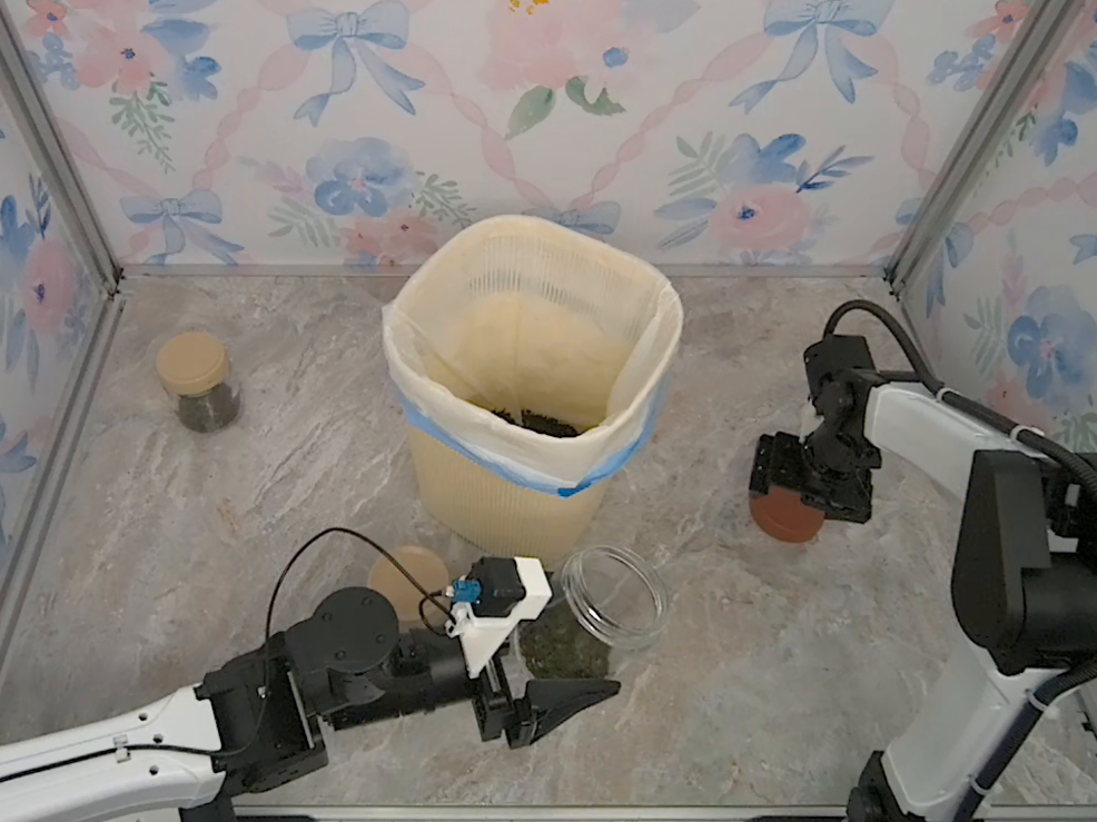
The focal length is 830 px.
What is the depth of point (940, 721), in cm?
60.7
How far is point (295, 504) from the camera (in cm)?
99.2
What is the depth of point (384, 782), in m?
0.805
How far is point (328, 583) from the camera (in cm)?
93.1
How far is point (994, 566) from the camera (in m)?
0.522
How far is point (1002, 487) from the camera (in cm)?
52.5
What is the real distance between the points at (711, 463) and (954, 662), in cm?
44.9
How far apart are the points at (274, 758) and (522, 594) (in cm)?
19.3
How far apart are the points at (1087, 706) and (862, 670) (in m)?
0.257
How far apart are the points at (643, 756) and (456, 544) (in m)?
0.292
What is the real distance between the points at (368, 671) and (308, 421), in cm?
58.7
